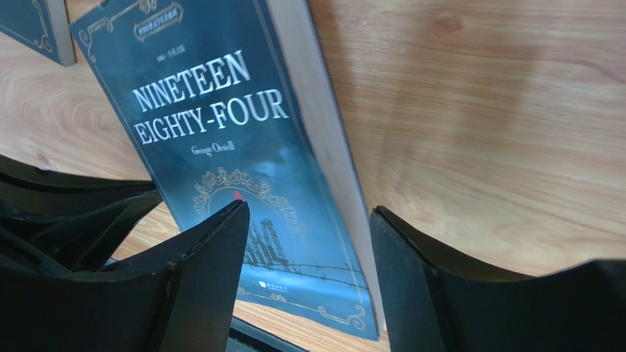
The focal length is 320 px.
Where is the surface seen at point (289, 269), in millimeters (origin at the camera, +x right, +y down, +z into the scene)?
(-12, 58, 192)

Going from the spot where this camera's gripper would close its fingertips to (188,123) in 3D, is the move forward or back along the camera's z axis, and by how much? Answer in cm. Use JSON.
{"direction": "forward", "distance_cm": 2.1}

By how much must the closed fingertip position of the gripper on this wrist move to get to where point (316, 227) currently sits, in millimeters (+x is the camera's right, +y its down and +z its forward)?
(4, 11, 17)

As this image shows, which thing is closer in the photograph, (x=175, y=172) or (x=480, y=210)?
(x=480, y=210)

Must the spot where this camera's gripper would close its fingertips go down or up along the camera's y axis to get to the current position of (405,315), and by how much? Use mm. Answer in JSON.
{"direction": "down", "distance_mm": 25}

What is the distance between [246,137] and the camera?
0.157m

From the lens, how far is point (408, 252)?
9.0 centimetres

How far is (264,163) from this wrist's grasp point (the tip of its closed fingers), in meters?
0.033

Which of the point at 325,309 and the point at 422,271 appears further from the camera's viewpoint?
the point at 325,309

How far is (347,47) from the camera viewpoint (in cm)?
13.7

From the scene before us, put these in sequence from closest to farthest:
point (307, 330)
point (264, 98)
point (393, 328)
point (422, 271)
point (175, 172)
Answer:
point (422, 271) → point (393, 328) → point (264, 98) → point (175, 172) → point (307, 330)

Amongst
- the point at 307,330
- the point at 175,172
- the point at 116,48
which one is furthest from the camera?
the point at 307,330

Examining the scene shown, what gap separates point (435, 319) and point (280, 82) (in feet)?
0.344

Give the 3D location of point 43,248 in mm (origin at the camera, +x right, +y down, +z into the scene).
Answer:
(-138, 38, 162)

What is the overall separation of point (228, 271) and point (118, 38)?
0.137 metres

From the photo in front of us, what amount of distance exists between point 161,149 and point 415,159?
5.79 inches

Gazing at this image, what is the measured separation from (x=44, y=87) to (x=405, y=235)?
0.981 ft

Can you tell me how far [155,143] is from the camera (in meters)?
0.192

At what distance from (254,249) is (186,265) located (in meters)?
0.120

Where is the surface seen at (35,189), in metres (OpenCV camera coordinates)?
(-0.137, 0.007, 0.157)

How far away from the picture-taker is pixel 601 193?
12.3cm

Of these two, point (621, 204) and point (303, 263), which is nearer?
point (621, 204)

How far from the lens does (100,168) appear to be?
273 millimetres

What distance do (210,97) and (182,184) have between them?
0.230 ft

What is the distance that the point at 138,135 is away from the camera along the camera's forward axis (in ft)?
0.643

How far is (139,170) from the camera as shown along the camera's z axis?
0.250m

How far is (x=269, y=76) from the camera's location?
0.445 feet
